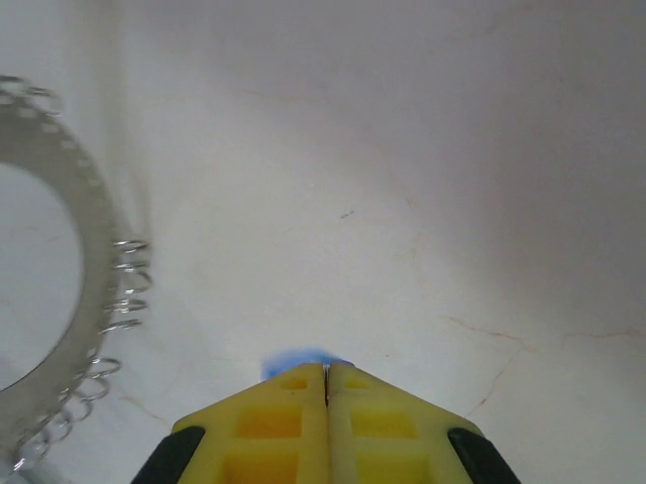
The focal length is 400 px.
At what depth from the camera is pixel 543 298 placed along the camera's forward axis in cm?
19.3

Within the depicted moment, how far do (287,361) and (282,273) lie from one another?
4.7 centimetres

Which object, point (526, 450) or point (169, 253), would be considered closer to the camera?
point (526, 450)

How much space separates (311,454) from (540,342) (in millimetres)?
174

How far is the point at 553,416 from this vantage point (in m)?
0.190

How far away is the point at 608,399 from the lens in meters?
0.186

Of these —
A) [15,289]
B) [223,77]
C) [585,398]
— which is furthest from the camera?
[15,289]

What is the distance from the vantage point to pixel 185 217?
228mm

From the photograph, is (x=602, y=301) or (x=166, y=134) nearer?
(x=602, y=301)

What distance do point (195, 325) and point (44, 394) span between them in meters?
0.104

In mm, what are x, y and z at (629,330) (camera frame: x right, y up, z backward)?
(146, -42, -186)

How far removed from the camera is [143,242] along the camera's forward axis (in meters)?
0.232

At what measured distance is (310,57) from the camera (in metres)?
0.218

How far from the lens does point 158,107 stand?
234 mm

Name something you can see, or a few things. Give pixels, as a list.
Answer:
- keyring (101, 282)

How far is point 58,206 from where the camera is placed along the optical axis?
0.800ft

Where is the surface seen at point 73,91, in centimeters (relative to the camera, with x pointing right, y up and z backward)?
(-15.5, 9.4, -24.5)

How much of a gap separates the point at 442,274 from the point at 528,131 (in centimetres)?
8.3
